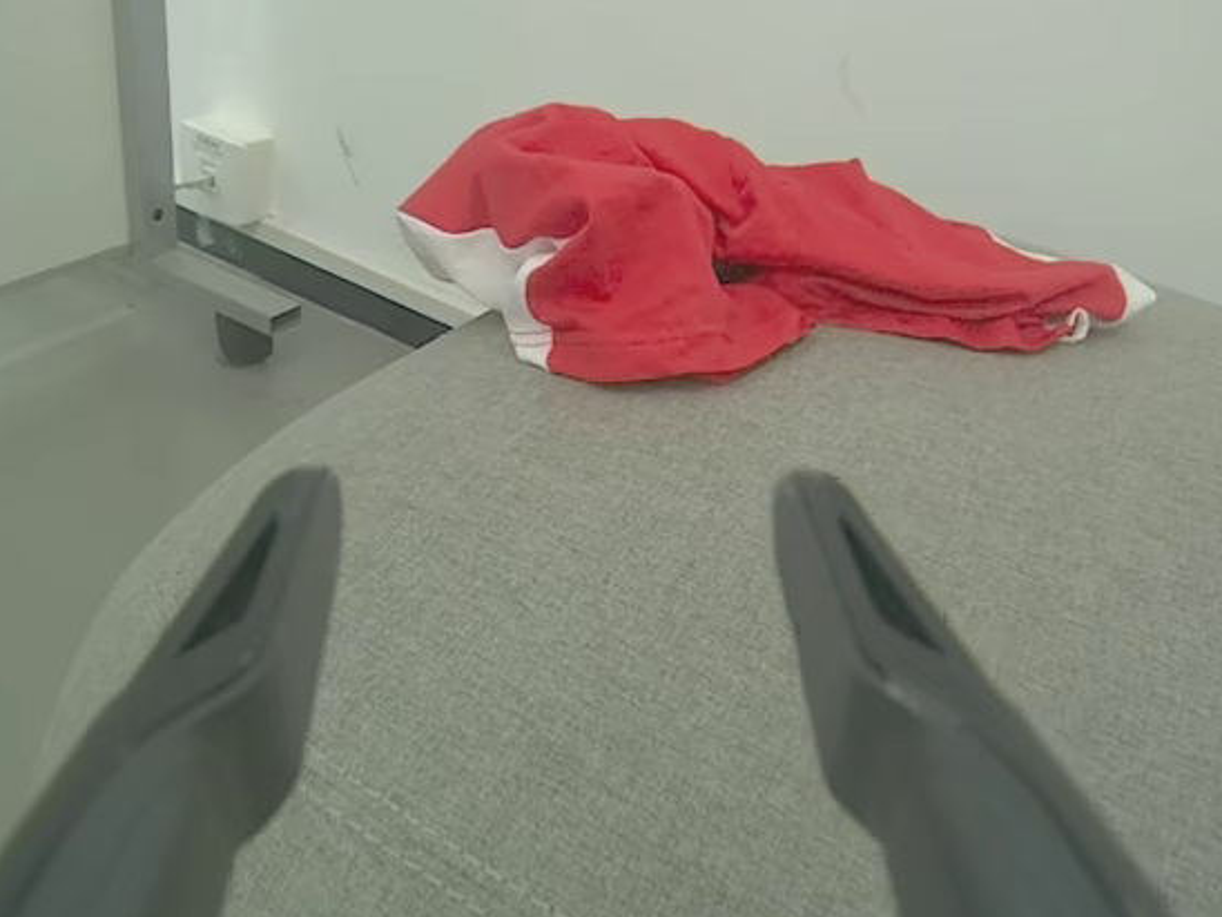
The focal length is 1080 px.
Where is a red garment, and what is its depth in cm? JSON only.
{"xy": [658, 255], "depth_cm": 38.7}
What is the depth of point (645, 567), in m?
0.307
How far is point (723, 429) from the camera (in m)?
0.361
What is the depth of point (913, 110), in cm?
74.2
